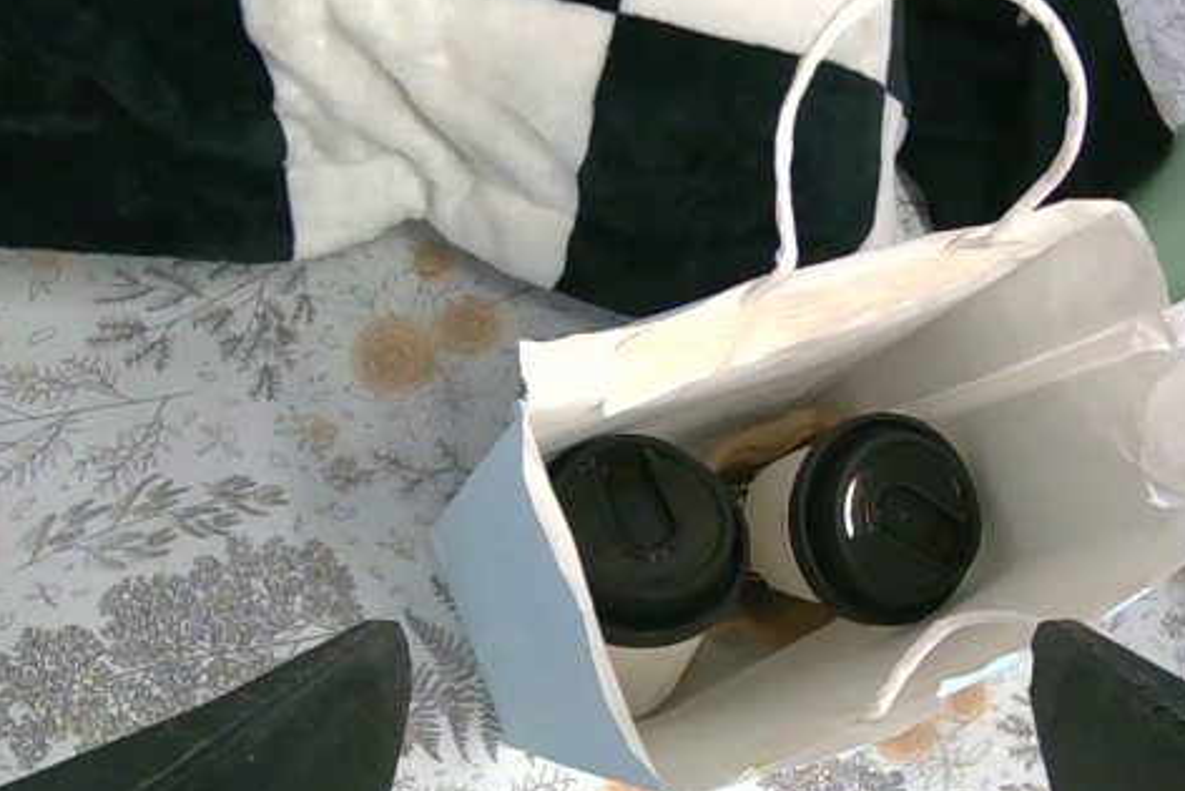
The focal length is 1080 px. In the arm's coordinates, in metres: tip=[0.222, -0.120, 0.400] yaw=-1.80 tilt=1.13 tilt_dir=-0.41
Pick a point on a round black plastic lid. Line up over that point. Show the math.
Round black plastic lid: pixel (643, 495)
Where the gripper would land: (434, 706)
Offset right in the picture ≈ 0.058 m
Offset up in the picture ≈ 0.075 m
Picture right, in the arm's axes = (cos(yaw), sin(yaw)) = (cos(-1.80), sin(-1.80)) = (-0.227, -0.974)
Picture up, in the arm's axes = (-sin(yaw), cos(yaw)) = (0.974, -0.227)
Move = offset right × picture right + offset up × picture up = 0.058 × (-0.227, -0.974) + 0.075 × (0.974, -0.227) = (0.060, -0.074) m
New position = tip + move = (0.222, -0.120) + (0.060, -0.074) = (0.282, -0.194) m
Distance to move = √(0.060² + (-0.074)²) = 0.095 m
Lined up before the move (within 0.02 m)? 0.095 ≥ 0.02, so no
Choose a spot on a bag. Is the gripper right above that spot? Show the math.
Bag: pixel (997, 330)
Where the gripper would land: (434, 706)
Offset right in the picture ≈ 0.184 m
Offset up in the picture ≈ 0.143 m
Picture right, in the arm's axes = (cos(yaw), sin(yaw)) = (cos(-1.80), sin(-1.80)) = (-0.227, -0.974)
Picture up, in the arm's axes = (-sin(yaw), cos(yaw)) = (0.974, -0.227)
Move = offset right × picture right + offset up × picture up = 0.184 × (-0.227, -0.974) + 0.143 × (0.974, -0.227) = (0.098, -0.212) m
New position = tip + move = (0.222, -0.120) + (0.098, -0.212) = (0.320, -0.332) m
Distance to move = √(0.098² + (-0.212)²) = 0.234 m
Lined up (within 0.02 m)? 0.234 ≥ 0.02, so no
